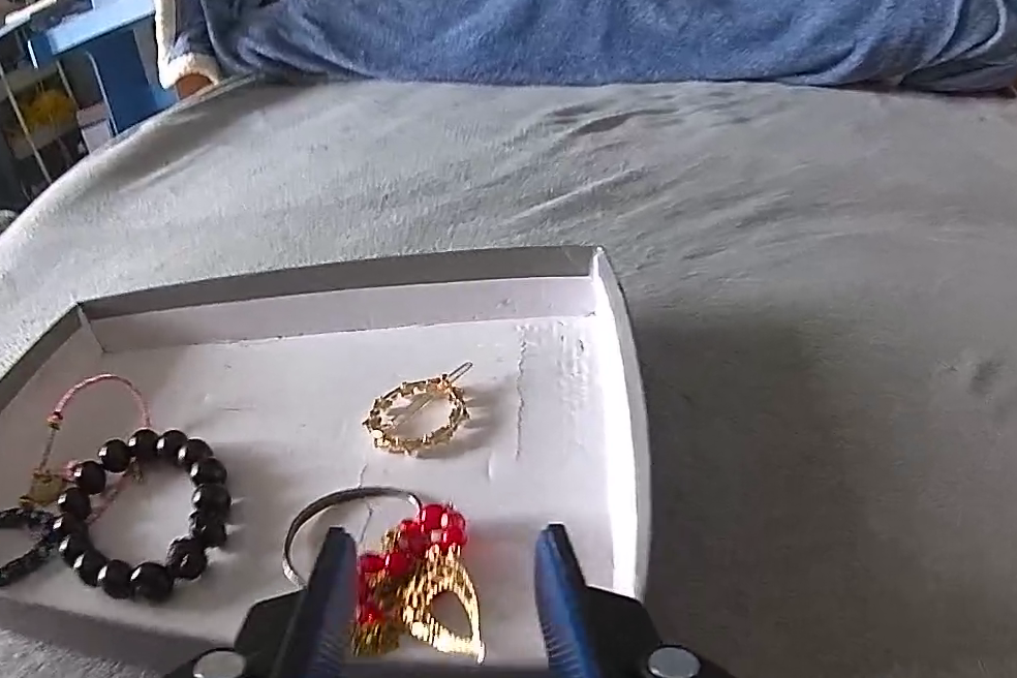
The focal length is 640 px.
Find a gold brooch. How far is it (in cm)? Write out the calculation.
Pixel: (420, 415)
Endpoints: (368, 431), (469, 401)
Span in pixels = √((469 − 368)² + (431 − 401)²) = 105 px
Actual span ≈ 4.0 cm
Distance from the camera = focal length × actual span / span in pixels = 640 × 4.0 / 105 = 24.4 cm
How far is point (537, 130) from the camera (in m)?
0.531
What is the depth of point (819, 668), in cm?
14.2
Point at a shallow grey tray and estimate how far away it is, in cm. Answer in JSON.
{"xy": [640, 439], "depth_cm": 17.5}
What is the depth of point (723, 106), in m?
0.566
